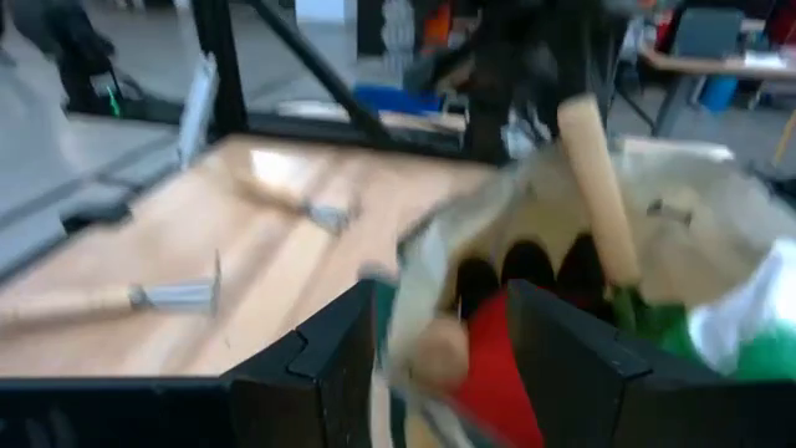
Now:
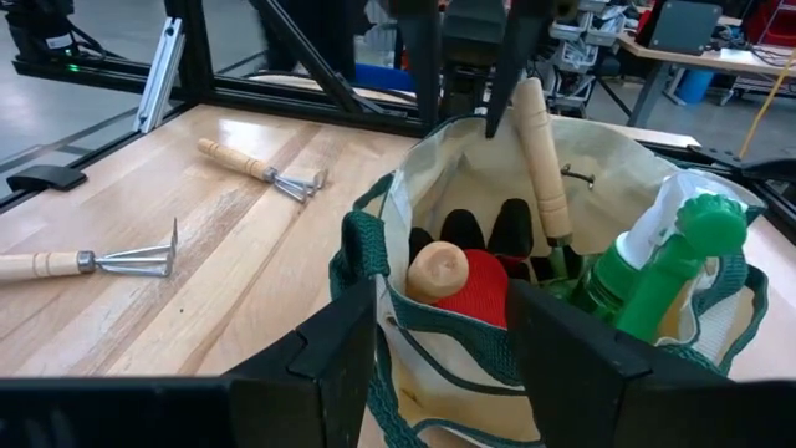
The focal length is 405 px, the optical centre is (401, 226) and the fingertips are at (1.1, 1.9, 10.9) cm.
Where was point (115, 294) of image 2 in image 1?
[163, 328]
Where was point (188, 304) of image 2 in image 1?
[233, 338]
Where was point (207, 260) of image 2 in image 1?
[248, 293]
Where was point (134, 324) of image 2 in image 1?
[183, 358]
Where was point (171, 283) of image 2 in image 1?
[215, 316]
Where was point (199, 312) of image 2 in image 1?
[244, 347]
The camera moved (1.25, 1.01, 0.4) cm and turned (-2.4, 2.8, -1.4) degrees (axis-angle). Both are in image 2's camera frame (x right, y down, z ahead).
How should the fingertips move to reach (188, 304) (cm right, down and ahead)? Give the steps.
In image 1: (233, 338)
Lens distortion: small
Corrected for the turn = (233, 338) rotated by (2.4, -2.8, 1.4) degrees = (209, 318)
Disparity in x = 209 - 188 = 21 px
Pixels from centre = 209 - 401 = -192 px
Depth = (focal length * move right - pixels from centre * move ahead) / disparity = (405 * 1.25 - (-192) * 0.4) / 21 = (506.25 - (-76.8)) / 21 = 583.05 / 21 = 27.8 cm
Right of the camera = (x - centre x) * depth / focal length = (188 - 401) * 27.8 / 405 = -14.6 cm
Down from the camera = (y - centre y) * depth / focal length = (304 - 226) * 27.8 / 405 = 5.4 cm
Offset = (right, down, depth) - fingertips = (-14.6, 5.4, 27.8) - (1.1, 1.9, 10.9) = (-15.7, 3.5, 16.9) cm
Between the fingers? no
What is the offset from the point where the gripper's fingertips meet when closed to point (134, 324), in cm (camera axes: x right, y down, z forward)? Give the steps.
In image 1: (183, 358)
Lens distortion: small
Corrected for the turn = (183, 358) rotated by (2.4, -2.8, 1.4) degrees = (157, 337)
Disparity in x = 157 - 134 = 23 px
Pixels from centre = 157 - 401 = -244 px
Depth = (focal length * move right - pixels from centre * move ahead) / disparity = (405 * 1.25 - (-244) * 0.4) / 23 = (506.25 - (-97.6)) / 23 = 603.85 / 23 = 26.3 cm
Right of the camera ≈ -17.5 cm
Down from the camera ≈ 6.4 cm
Offset = (right, down, depth) - fingertips = (-17.5, 6.4, 26.3) - (1.1, 1.9, 10.9) = (-18.6, 4.5, 15.4) cm
Between the fingers? no
